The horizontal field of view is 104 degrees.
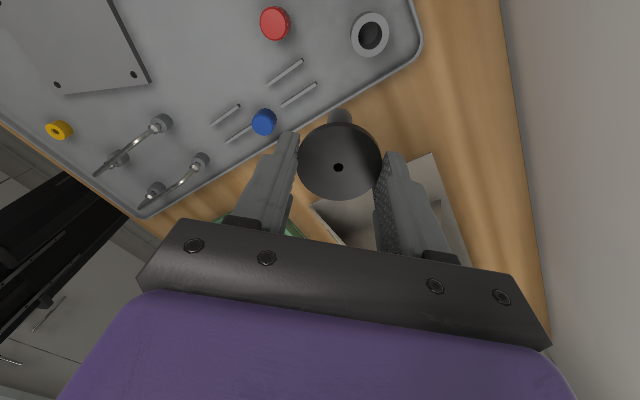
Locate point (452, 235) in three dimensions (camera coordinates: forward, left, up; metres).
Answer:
(0.421, -0.222, -0.060)

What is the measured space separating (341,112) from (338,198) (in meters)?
0.071

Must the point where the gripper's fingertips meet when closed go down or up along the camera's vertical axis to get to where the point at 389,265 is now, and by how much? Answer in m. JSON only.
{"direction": "down", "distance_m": 0.040}

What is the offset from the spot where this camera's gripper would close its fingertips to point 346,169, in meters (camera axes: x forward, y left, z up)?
(-0.005, -0.004, -0.005)

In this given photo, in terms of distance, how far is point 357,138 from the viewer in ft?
0.441

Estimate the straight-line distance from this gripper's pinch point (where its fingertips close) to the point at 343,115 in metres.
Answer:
0.052

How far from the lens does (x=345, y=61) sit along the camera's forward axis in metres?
0.268

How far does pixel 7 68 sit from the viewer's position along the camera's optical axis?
29.5 centimetres

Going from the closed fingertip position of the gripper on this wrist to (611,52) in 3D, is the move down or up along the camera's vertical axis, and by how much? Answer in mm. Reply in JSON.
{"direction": "up", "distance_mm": 70}

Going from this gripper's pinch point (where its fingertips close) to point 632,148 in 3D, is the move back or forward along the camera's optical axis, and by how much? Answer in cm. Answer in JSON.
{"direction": "forward", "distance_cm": 2.1}

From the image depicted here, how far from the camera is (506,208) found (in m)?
0.383

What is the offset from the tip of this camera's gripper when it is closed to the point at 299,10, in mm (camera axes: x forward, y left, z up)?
(92, 31, 161)

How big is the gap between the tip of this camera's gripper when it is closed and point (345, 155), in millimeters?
11

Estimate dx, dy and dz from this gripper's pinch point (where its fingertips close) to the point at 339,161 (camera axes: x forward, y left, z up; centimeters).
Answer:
(-0.8, 0.0, -0.1)

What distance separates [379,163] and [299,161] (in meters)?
0.046

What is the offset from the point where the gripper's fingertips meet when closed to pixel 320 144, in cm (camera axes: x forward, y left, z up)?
(-1.3, 1.1, 0.8)

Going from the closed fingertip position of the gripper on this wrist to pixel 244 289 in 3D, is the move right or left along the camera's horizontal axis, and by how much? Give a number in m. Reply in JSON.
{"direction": "left", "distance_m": 0.028}

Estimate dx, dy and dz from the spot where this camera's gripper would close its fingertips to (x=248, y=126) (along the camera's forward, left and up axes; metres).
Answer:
(0.161, 0.100, 0.069)

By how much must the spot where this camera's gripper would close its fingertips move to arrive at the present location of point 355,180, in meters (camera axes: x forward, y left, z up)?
(0.000, -0.010, -0.011)

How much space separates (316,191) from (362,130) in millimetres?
47
